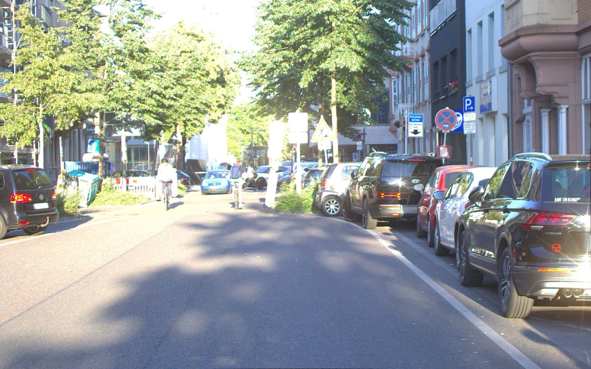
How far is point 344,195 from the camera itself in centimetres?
3009

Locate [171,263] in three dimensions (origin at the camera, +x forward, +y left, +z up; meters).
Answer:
(16.71, 1.93, -1.30)

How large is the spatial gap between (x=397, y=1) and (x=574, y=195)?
83.0 ft

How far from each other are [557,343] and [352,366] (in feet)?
7.39

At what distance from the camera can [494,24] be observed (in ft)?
119

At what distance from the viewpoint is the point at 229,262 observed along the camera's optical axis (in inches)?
661

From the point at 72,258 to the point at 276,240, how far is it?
476cm

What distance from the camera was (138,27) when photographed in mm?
43866

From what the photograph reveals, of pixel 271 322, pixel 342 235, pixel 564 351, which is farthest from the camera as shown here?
pixel 342 235

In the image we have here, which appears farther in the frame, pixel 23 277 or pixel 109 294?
pixel 23 277

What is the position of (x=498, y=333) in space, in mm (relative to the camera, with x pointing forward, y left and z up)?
(9885, -1918, -1421)

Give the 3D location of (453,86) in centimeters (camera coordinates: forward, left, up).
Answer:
(4526, -687, 400)

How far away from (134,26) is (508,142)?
17.3 m

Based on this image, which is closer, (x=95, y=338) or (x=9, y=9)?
(x=95, y=338)

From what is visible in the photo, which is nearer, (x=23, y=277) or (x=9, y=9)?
(x=23, y=277)

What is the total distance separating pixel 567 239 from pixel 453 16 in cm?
3512

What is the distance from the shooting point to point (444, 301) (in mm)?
12226

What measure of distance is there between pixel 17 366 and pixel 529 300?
4.94m

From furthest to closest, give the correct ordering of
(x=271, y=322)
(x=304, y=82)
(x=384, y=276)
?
(x=304, y=82) > (x=384, y=276) > (x=271, y=322)

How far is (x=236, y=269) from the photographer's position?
51.6 feet

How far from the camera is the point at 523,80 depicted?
104 feet

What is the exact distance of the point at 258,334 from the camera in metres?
9.64

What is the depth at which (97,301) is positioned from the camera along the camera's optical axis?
39.5 ft
